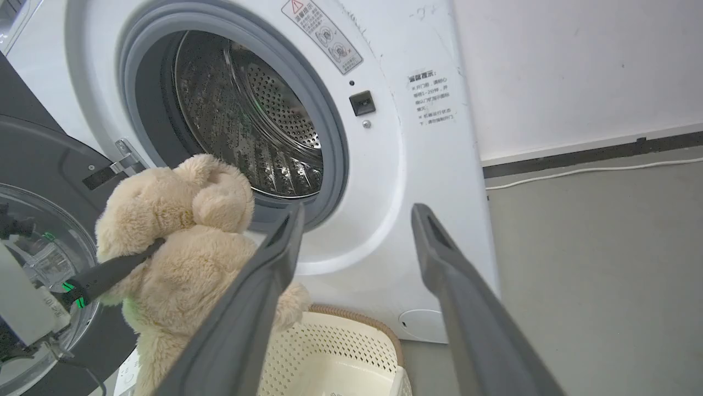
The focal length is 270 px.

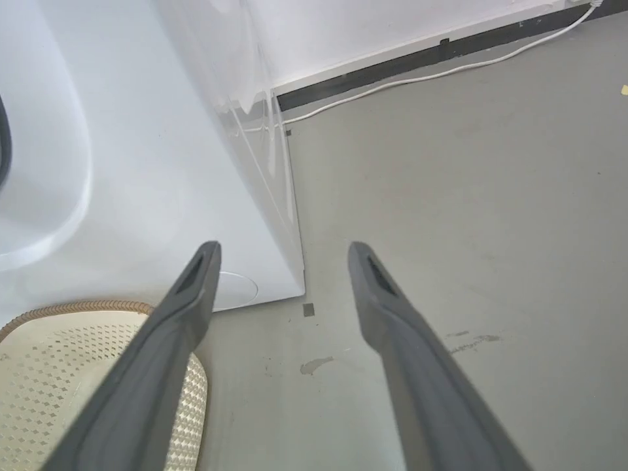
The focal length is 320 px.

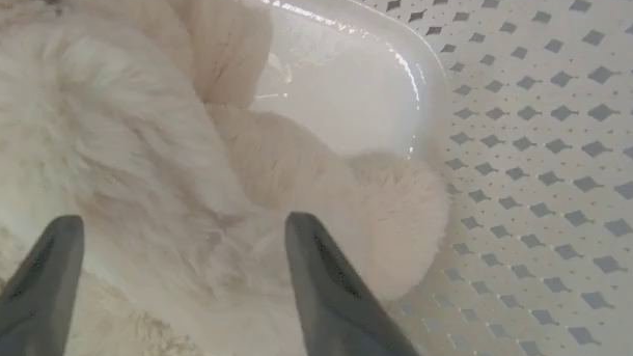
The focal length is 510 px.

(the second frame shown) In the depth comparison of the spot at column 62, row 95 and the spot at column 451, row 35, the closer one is the spot at column 62, row 95.
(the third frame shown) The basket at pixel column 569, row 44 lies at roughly 21.0 centimeters from the camera.
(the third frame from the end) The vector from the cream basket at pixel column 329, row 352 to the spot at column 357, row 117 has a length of 50.3 centimeters.
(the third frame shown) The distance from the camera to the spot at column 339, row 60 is 25.4 centimeters.
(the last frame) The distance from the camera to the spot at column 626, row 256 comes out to 19.3 centimeters.
